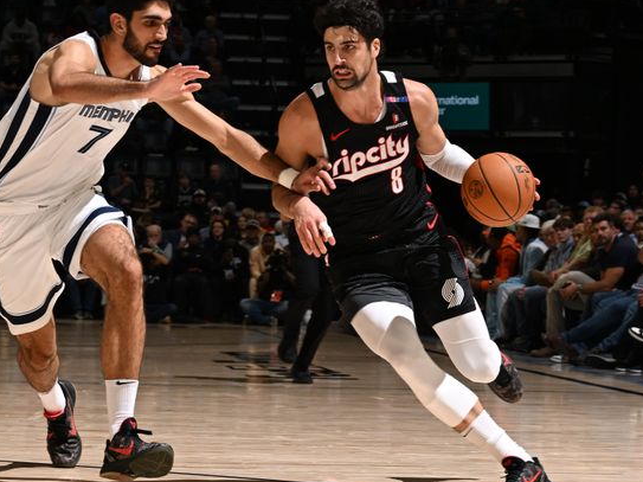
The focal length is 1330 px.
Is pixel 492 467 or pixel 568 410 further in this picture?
pixel 568 410

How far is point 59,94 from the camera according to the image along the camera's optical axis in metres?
4.36

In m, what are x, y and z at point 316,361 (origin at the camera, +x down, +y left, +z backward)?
(0.90, 0.04, -9.99)

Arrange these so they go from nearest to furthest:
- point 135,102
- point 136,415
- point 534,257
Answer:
point 135,102 → point 136,415 → point 534,257

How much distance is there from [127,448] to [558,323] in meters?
6.63

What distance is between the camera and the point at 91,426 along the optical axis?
6.29 m

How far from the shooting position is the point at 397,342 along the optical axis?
4457mm

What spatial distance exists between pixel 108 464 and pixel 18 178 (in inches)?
42.4

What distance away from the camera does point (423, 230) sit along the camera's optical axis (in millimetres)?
4783

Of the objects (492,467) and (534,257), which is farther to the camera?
(534,257)

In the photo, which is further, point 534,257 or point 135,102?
point 534,257

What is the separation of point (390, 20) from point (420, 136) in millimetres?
11773

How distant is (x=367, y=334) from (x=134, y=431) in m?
0.86

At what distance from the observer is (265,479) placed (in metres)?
4.82

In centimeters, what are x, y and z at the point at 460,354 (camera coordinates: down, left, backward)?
(40, -48, -468)

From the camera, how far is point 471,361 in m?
4.65

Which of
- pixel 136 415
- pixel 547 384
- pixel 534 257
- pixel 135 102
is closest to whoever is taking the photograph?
pixel 135 102

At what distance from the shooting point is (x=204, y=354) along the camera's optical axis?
10.4 m

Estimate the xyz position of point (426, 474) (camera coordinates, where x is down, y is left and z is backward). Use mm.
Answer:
(874, -394, -5024)

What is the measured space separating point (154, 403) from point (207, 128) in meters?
2.81

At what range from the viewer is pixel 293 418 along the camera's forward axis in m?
6.66

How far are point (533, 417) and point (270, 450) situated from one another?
1922 millimetres

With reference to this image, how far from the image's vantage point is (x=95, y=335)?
38.7ft
